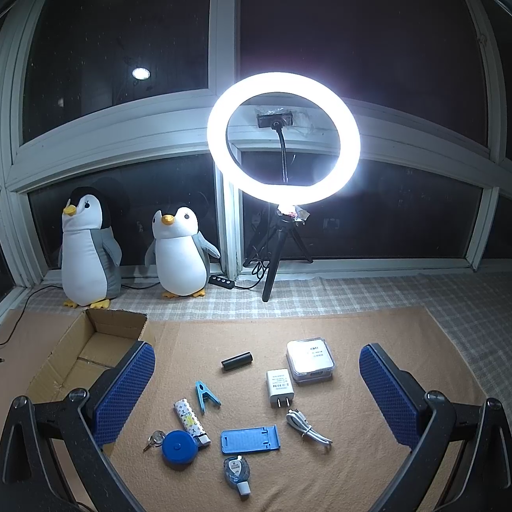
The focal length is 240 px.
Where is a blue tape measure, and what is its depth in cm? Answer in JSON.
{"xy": [179, 448], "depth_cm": 24.4}
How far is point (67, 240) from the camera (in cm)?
45.8
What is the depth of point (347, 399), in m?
0.33
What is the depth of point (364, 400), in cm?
32.0
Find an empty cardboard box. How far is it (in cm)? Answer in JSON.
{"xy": [85, 354], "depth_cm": 37.6}
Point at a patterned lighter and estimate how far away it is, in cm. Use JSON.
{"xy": [190, 421], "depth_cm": 28.9}
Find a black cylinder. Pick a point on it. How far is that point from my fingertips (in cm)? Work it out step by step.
Where the fingertips would meet: pixel (258, 340), depth ~ 12.9 cm
Black cylinder: pixel (237, 360), depth ~ 38.7 cm
Forward = object depth - fingertip depth = 38.7 - 12.9 = 25.8 cm
Right of the fingertips ~ -3.4 cm
Down from the fingertips ~ 11.0 cm
Distance = sqrt(forward**2 + right**2 + down**2) = sqrt(25.8**2 + (-3.4)**2 + 11.0**2) = 28.3 cm
